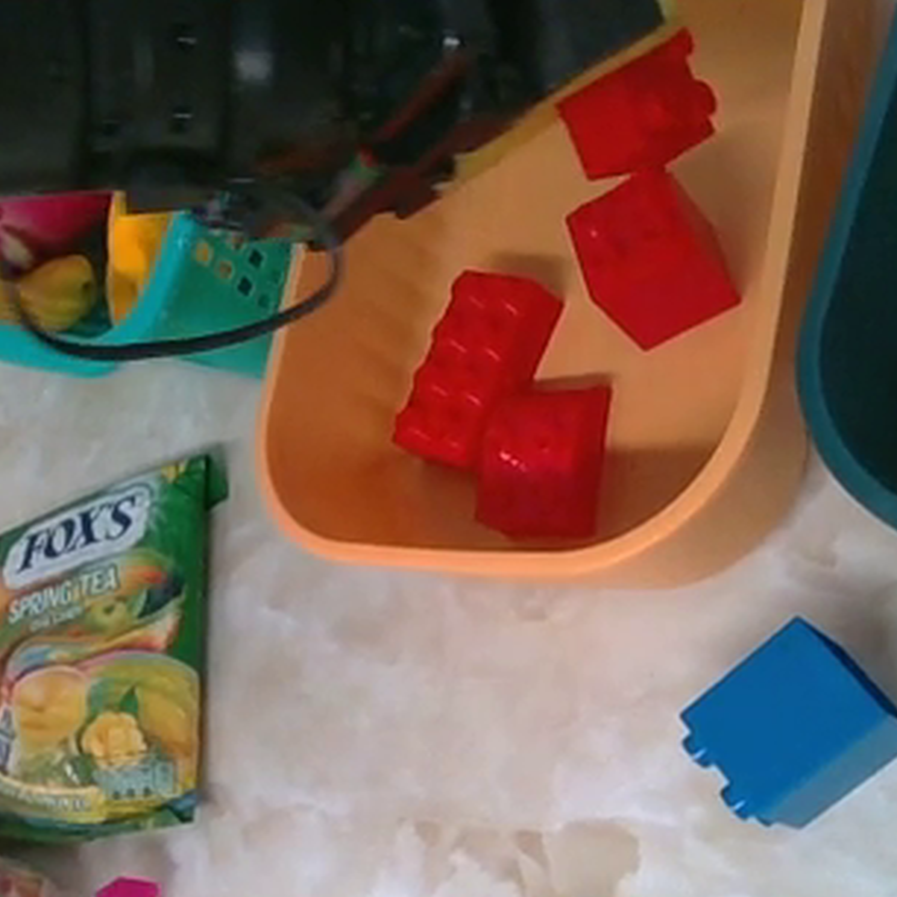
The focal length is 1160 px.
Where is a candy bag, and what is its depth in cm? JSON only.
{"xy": [89, 740], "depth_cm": 44.5}
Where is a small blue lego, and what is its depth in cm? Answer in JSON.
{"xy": [792, 725], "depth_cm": 27.1}
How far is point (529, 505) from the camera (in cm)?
35.2
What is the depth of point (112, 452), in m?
0.531
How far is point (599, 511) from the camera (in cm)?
35.3
